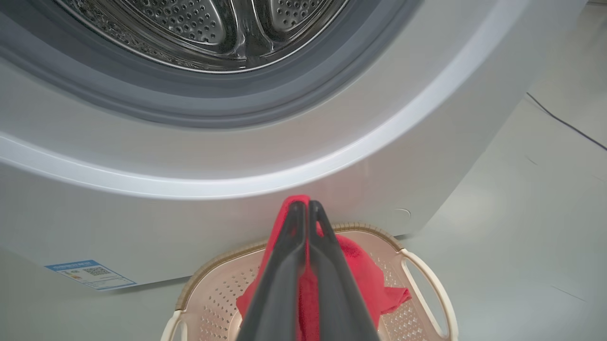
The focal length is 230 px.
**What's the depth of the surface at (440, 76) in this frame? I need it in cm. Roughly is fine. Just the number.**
19

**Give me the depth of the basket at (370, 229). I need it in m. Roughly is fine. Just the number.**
0.30

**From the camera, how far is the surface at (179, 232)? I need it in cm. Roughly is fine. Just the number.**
27

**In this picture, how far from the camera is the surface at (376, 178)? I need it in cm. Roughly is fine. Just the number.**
27

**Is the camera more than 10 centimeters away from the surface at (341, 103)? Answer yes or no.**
yes

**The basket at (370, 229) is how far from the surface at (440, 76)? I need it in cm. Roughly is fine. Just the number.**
19

